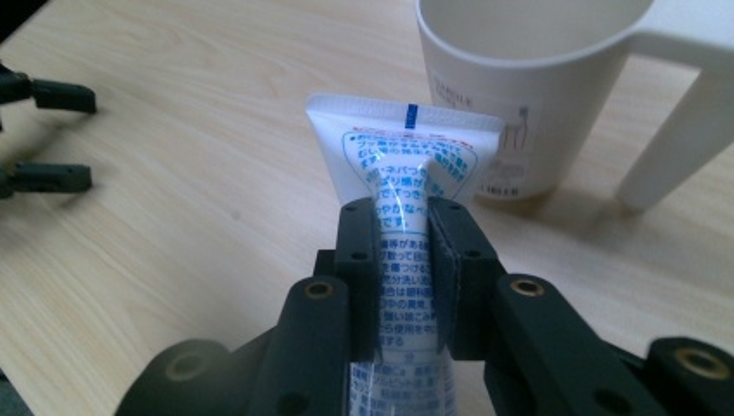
Operator: Identify whichever of the spot at (47, 252) and the spot at (594, 245) lies farther from the camera. Tell me briefly.
Robot: The spot at (47, 252) sits farther back.
Operator: Can you tell how far the mug located at (521, 96) is from the camera, in mm? Tell me briefly.
Robot: The depth is 123 mm.
Operator: Say which is more distant from the camera: the spot at (521, 160) or the spot at (475, 58). Tell me briefly.
Robot: It's the spot at (521, 160).
